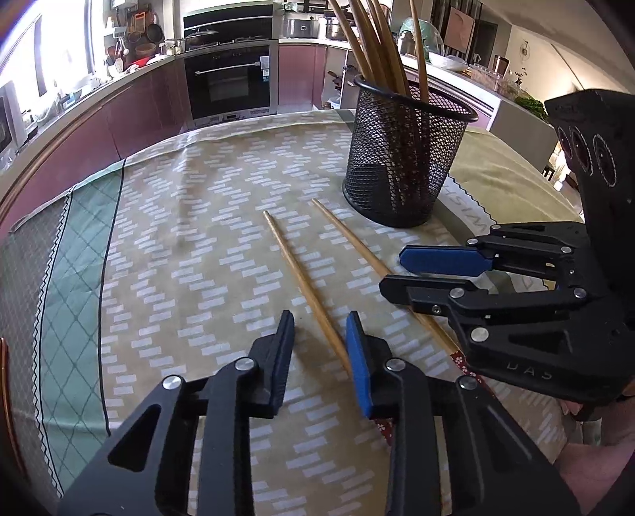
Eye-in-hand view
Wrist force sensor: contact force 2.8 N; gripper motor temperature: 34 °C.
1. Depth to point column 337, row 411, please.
101 mm.
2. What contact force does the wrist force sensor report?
The wrist force sensor reports a contact force of 2.8 N.
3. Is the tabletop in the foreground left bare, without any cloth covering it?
No, a cloth covers it.
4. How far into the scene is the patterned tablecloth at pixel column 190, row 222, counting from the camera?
165 mm.
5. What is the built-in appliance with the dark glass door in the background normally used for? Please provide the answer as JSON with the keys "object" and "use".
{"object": "oven", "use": "baking and roasting food"}
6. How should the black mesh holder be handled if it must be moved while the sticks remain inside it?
Grasp it firmly by its sides and keep it upright so that the sticks do not spill out.
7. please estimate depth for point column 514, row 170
285 mm.
